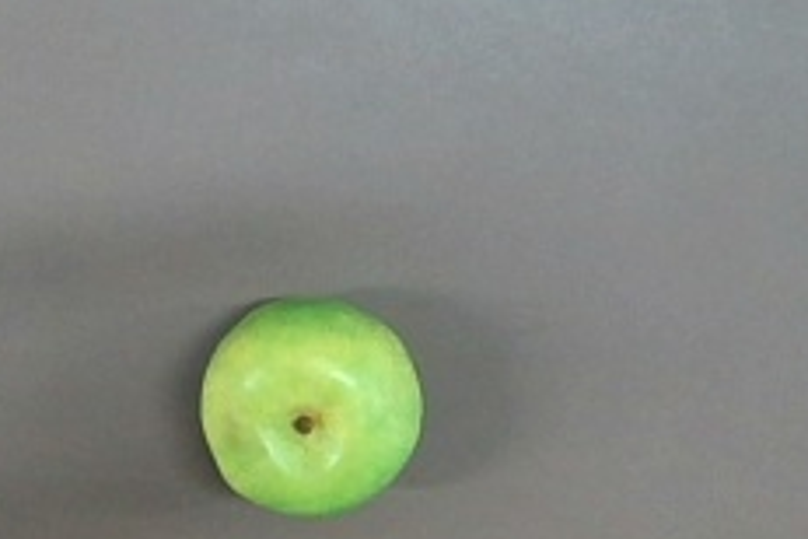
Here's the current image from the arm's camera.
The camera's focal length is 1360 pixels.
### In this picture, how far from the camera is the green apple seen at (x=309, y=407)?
0.485 m

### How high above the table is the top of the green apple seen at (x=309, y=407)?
0.067 m

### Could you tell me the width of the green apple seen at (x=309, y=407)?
0.080 m

